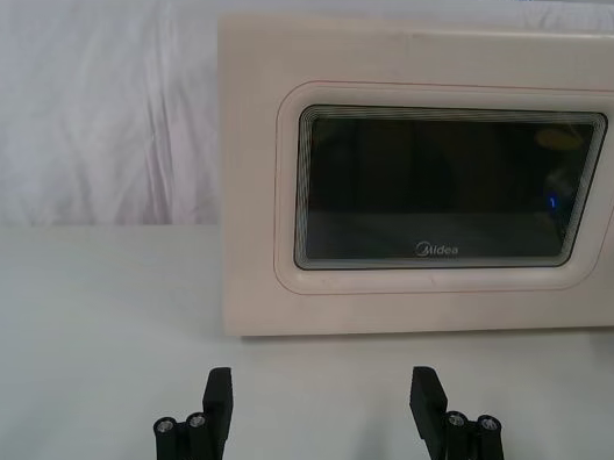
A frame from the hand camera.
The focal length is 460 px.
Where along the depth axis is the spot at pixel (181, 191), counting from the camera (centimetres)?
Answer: 67.6 centimetres
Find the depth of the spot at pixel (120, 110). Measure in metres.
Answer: 0.623 metres
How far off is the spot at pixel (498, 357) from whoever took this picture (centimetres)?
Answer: 38.5 centimetres
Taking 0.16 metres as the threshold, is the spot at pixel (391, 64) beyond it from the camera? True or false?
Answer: true
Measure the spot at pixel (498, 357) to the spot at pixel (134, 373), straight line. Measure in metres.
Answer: 0.293 metres
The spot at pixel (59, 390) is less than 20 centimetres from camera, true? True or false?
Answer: false
